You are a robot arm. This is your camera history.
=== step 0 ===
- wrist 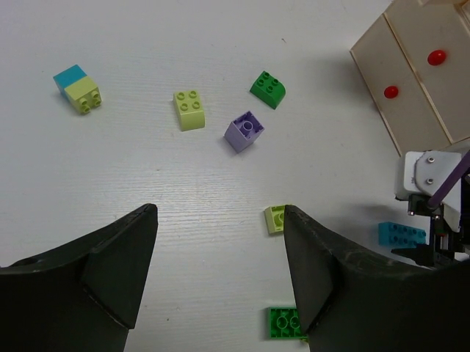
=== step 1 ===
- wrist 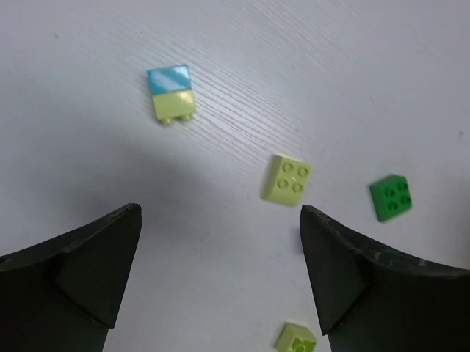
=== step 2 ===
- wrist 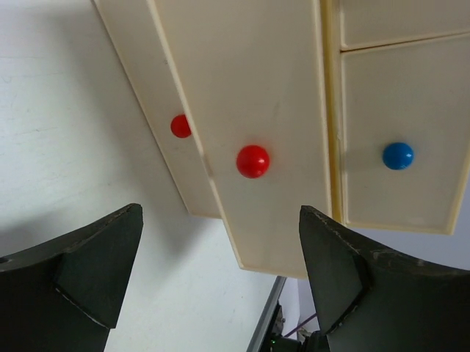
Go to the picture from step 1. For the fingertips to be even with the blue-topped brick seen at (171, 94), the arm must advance 11.2 centimetres.
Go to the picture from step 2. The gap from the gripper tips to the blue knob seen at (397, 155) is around 13.1 centimetres.
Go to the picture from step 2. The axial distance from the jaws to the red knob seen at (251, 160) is 3.0 centimetres.
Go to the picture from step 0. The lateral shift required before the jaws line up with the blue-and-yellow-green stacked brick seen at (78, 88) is 17.0 centimetres to the left.
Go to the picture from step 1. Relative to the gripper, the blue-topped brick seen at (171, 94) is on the left.
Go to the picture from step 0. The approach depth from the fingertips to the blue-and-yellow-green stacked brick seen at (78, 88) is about 20.5 centimetres.
